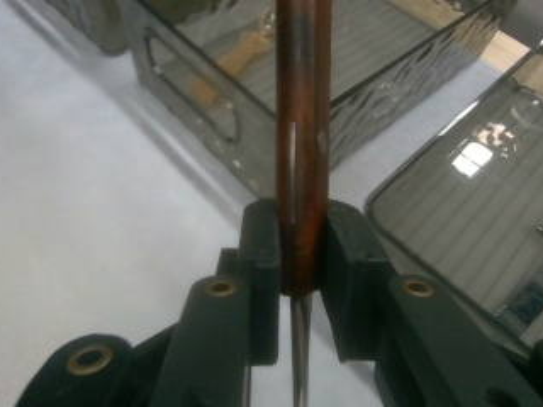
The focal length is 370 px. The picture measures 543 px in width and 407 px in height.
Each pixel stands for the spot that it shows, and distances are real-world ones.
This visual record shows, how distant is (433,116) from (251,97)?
0.176 meters

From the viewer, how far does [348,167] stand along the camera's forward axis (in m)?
0.246

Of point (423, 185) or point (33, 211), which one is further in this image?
point (423, 185)

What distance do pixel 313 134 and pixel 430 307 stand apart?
1.77 inches

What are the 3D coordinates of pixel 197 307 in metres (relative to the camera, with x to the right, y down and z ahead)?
(-0.013, 0.018, 0.064)

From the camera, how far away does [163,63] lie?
0.215 meters

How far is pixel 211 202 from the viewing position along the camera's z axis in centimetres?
22.2

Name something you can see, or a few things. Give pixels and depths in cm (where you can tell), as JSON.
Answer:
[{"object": "smoky clear plastic bins", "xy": [380, 77]}, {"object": "brown wooden-handled metal fork", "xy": [301, 128], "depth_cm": 8.7}]

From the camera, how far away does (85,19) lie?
260 millimetres

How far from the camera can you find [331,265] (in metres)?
0.087

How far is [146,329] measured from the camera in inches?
7.13

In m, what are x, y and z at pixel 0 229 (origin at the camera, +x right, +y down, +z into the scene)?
(-0.149, 0.014, 0.198)

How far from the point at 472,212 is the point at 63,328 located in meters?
0.245

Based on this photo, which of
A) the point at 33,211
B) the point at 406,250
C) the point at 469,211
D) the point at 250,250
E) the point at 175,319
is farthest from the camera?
the point at 469,211

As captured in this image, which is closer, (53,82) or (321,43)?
(321,43)

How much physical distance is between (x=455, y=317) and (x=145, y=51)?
22.5 centimetres

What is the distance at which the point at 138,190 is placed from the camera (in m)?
0.221

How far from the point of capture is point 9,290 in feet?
0.600
